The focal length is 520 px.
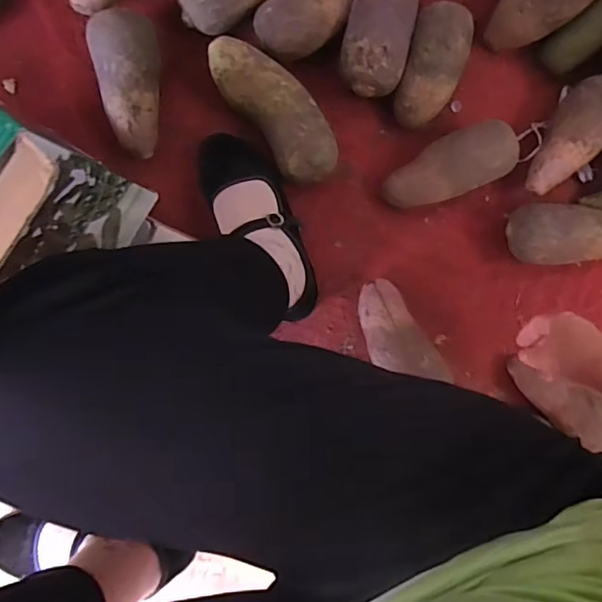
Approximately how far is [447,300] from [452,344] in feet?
0.188

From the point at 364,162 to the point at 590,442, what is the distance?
432 mm

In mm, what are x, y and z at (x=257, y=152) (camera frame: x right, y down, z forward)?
(-55, -188, 646)

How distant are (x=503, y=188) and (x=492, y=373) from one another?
0.237 m

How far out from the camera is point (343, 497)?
0.342m

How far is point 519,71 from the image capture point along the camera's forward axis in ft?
2.067

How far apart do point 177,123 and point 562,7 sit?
0.477 meters

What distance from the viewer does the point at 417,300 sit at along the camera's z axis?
67.1 cm

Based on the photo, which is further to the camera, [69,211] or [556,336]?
[556,336]

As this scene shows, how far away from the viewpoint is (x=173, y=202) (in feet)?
2.106

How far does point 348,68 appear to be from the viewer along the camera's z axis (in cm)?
57.7

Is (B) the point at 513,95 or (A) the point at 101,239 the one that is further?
(B) the point at 513,95

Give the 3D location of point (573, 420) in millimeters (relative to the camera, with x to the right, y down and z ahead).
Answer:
(318, 138, 609)

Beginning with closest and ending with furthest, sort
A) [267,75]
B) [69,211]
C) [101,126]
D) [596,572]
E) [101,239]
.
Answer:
[596,572]
[69,211]
[101,239]
[267,75]
[101,126]

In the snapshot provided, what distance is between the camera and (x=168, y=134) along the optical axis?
2.115 feet

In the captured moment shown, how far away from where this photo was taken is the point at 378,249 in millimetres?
658

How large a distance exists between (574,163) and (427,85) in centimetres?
19.8

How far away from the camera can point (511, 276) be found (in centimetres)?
65.9

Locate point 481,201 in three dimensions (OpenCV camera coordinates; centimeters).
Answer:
(23.2, -12.8, 65.0)

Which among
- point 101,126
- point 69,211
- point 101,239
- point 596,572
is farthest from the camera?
point 101,126

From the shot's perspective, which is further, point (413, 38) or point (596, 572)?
point (413, 38)

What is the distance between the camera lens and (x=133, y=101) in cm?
58.7

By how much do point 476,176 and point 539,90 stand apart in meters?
0.162
